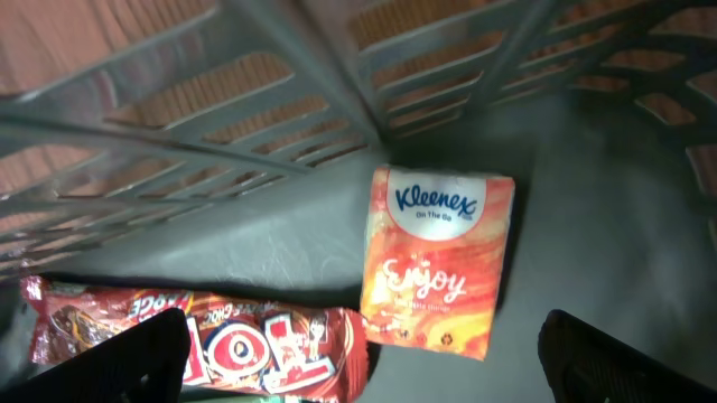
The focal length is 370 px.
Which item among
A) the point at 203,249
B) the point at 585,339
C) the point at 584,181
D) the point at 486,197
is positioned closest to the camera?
the point at 585,339

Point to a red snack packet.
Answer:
(202, 343)

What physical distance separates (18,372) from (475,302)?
245mm

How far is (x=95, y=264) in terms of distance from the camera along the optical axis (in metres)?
0.185

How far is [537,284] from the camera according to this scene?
16.3 centimetres

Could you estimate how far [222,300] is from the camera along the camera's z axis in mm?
169

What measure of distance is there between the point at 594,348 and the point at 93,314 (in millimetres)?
208

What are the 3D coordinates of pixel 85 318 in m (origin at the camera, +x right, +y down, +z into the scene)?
(-0.136, 0.058, 0.178)

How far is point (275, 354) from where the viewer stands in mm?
163

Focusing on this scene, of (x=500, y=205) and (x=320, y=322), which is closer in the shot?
(x=500, y=205)

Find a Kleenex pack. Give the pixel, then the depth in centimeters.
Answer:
[440,260], 13.9 centimeters

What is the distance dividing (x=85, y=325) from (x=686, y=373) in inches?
10.91

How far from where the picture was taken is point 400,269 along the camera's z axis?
0.142 metres

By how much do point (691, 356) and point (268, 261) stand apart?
190 millimetres

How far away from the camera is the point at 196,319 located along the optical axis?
16.8 cm

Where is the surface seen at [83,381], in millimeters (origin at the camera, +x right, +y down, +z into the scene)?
(-48, 31, 63)

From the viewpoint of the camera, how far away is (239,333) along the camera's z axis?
0.541ft

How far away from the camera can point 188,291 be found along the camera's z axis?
0.174 metres

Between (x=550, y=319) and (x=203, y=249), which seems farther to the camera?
(x=203, y=249)
